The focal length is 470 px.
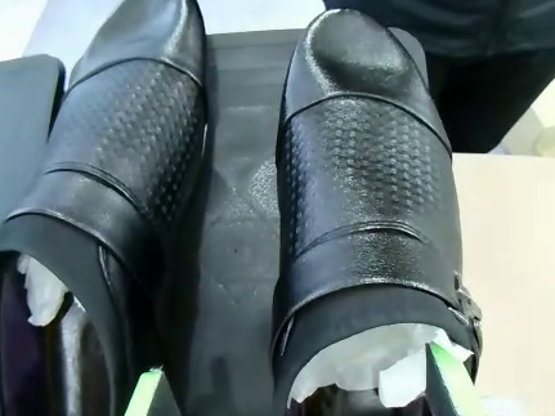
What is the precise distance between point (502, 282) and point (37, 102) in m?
0.338

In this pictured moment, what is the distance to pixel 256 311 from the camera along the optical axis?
0.773 ft

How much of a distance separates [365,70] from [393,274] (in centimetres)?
10.9

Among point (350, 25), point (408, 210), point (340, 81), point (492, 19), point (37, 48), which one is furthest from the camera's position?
point (37, 48)

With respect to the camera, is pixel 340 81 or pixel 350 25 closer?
pixel 340 81

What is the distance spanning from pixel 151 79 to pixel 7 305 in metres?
0.122

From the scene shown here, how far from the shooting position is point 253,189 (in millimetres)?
245

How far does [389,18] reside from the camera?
16.01 inches

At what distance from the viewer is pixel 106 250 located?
0.159 meters

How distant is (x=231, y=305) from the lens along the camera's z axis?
0.779ft

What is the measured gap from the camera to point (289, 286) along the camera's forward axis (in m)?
0.161

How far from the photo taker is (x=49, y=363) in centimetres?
20.2

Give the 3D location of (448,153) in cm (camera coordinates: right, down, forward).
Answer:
(8.0, -2.6, 20.9)

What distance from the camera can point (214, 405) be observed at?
23.1cm

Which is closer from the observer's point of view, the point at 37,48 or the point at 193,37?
the point at 193,37

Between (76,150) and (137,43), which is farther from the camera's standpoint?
(137,43)

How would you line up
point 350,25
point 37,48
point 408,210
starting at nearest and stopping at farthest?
point 408,210
point 350,25
point 37,48

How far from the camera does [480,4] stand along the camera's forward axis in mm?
353

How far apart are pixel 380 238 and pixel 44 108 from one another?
221mm

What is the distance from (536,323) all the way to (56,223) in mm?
309

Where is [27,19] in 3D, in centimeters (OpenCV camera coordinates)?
(-114.0, -86.8, 180.5)

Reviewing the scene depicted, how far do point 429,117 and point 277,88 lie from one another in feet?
0.286

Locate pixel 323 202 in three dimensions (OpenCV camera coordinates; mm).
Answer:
(17, -2, 173)
